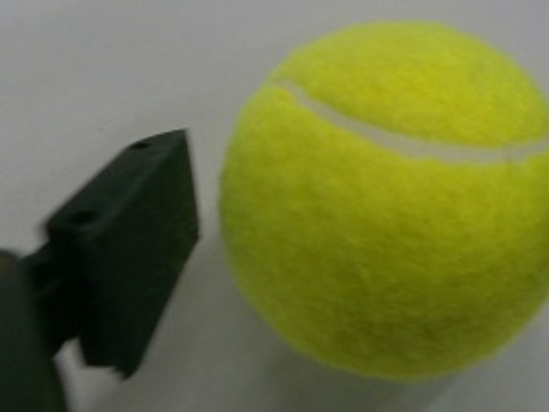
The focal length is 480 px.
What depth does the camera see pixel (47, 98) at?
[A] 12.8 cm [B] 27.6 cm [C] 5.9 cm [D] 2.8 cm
[A] 12.8 cm
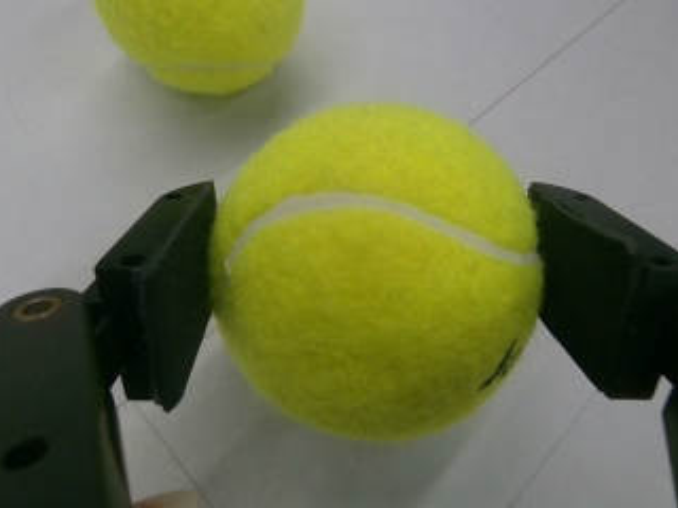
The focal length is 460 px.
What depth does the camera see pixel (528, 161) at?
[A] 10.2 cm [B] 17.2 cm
[B] 17.2 cm
